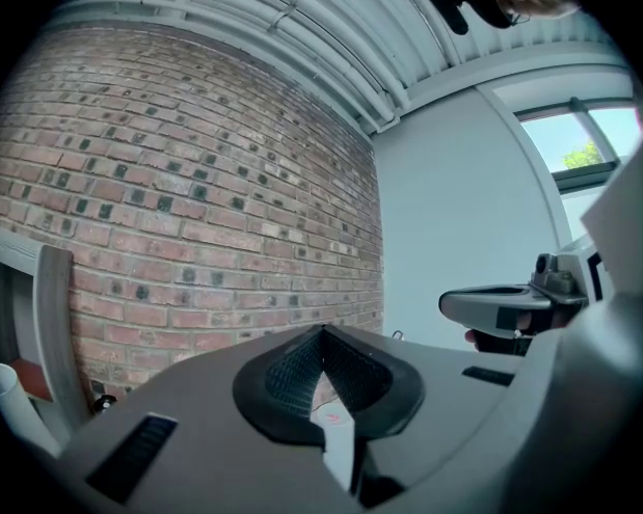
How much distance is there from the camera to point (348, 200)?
821 millimetres

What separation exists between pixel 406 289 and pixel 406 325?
22.7cm

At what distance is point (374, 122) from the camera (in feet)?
2.93

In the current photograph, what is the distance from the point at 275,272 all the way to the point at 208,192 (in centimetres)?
32.1

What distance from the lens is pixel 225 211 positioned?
1.339 feet

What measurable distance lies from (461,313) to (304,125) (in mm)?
938

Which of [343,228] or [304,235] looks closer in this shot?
[304,235]

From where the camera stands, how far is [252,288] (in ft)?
1.46

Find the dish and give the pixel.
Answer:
(328, 414)

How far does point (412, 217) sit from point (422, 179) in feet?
0.96

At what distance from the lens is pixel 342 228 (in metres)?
0.76

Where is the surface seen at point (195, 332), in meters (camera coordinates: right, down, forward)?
(-0.328, 0.201, 0.324)

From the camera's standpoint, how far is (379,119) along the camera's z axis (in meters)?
0.91

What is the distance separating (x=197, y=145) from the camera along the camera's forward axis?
34.3cm

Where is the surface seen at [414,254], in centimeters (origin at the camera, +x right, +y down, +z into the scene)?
(58.3, -1.0, 89.0)

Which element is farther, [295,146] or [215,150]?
[295,146]

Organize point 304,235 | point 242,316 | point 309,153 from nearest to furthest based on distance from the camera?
1. point 242,316
2. point 304,235
3. point 309,153

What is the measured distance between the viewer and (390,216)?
1.04m
